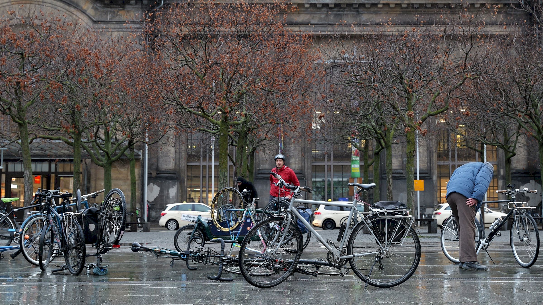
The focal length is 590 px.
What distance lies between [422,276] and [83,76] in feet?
63.6

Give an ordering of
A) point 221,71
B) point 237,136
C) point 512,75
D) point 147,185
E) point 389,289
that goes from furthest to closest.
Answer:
point 147,185 → point 237,136 → point 512,75 → point 221,71 → point 389,289

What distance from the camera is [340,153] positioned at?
4053 cm

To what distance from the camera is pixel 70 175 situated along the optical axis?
123 ft

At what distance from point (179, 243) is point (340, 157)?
29.3 meters

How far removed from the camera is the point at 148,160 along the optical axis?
129ft

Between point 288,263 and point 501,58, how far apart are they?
20.1 meters

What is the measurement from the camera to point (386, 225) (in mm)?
7574

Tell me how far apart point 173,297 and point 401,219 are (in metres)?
3.05

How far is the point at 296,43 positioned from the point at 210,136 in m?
8.04

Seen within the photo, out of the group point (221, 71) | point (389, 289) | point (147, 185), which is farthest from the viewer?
point (147, 185)

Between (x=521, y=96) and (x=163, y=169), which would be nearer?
(x=521, y=96)

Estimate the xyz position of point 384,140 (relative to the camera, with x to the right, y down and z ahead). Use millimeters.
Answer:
(4862, -512, 25328)

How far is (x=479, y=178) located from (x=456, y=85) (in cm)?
1241

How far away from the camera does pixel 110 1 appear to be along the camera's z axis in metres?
38.2

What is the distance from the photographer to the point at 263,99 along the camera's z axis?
2395 centimetres

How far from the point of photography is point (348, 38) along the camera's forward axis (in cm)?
3328

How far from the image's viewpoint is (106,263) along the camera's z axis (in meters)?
10.9

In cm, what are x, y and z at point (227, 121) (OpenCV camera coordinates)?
(-159, -112, 2139)

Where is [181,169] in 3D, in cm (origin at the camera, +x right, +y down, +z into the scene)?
(-616, 113, 4003)

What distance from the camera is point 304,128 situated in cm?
3095

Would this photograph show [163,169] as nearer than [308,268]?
No

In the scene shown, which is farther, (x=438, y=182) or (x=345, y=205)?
(x=438, y=182)
